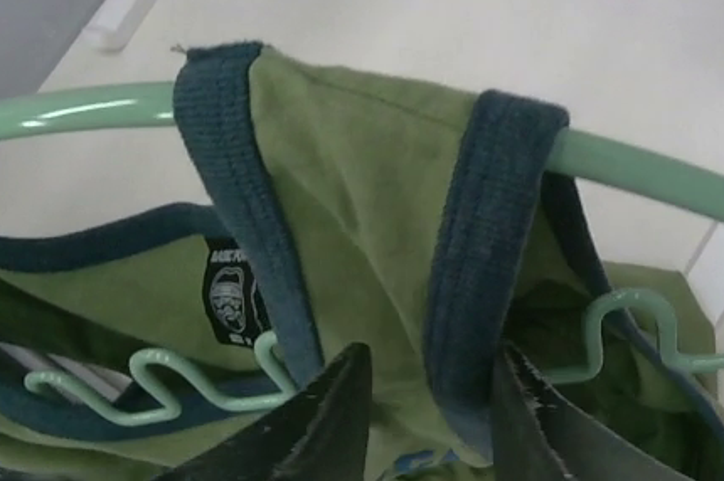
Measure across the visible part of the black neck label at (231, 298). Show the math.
Real span ≈ 4.2 cm
Opposite edges: (210, 239), (248, 346)
Span in the image = √((248 - 210)² + (346 - 239)²) = 114 px
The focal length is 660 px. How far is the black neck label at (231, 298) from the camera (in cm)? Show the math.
Depth = focal length × real span / span in the image = 660 × 4.2 / 114 = 24.3 cm
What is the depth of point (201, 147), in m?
0.129
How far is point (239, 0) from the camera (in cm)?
63.1
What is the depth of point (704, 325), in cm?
38.6
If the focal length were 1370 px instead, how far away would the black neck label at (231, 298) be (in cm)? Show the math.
Depth = focal length × real span / span in the image = 1370 × 4.2 / 114 = 50.5 cm
